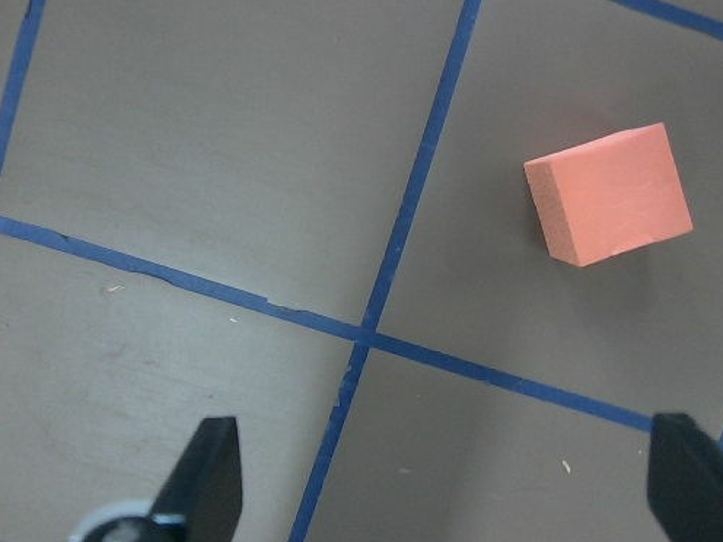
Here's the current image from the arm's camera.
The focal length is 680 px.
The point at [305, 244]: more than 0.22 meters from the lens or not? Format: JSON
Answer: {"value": true}
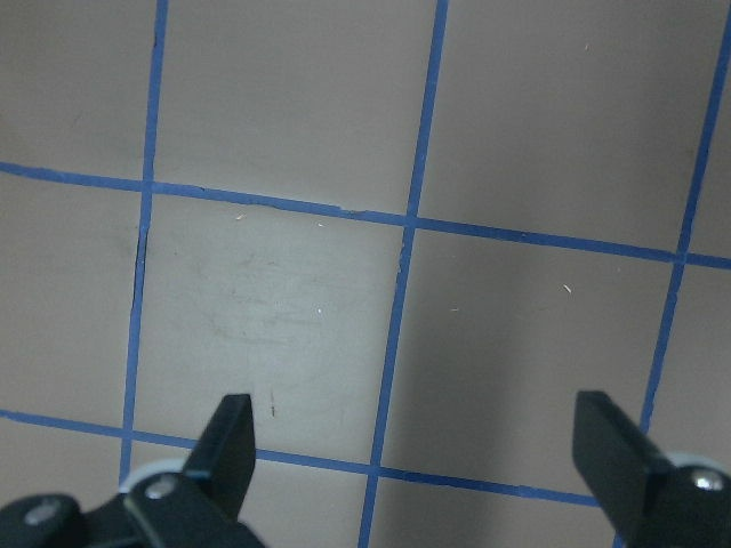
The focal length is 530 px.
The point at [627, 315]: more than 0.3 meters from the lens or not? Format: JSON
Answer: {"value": true}
